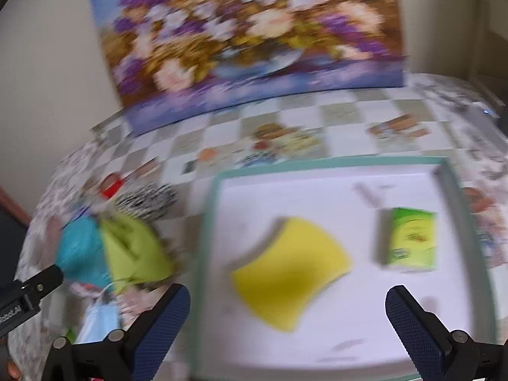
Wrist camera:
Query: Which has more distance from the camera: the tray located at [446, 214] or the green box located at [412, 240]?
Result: tray
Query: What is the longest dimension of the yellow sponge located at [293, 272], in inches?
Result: 3.9
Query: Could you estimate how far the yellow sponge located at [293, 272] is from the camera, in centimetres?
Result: 19.9
